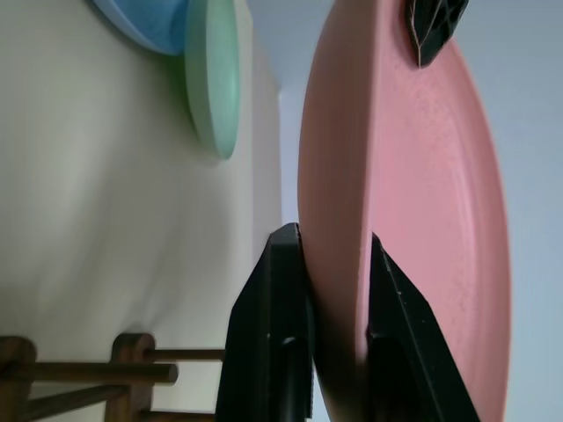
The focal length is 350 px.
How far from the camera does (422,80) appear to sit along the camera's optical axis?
16.4 centimetres

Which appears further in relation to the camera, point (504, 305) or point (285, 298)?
point (504, 305)

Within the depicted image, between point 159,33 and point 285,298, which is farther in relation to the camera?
point 159,33

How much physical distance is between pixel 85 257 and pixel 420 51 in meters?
0.208

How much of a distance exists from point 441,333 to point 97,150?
226 millimetres

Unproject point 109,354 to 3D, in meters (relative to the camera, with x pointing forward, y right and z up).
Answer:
(0.221, -0.107, -0.092)

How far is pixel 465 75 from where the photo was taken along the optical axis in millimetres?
185

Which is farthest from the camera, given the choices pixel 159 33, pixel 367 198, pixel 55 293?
pixel 159 33

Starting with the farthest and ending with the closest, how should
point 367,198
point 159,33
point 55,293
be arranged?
point 159,33 → point 55,293 → point 367,198

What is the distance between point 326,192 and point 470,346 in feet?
0.576

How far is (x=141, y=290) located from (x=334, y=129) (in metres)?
0.234

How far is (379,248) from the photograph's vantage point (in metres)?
0.073

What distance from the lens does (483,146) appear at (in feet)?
0.671

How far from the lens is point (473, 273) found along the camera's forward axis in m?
0.204

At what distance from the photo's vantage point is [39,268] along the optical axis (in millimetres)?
177

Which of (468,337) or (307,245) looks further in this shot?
(468,337)

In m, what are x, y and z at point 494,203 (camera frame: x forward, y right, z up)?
(0.211, 0.133, 0.005)

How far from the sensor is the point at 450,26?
0.141m

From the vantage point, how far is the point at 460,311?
19.2 cm

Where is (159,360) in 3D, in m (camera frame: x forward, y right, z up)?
(0.241, -0.081, -0.104)

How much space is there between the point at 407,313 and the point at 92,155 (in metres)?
0.217

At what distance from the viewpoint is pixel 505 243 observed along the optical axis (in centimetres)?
20.9
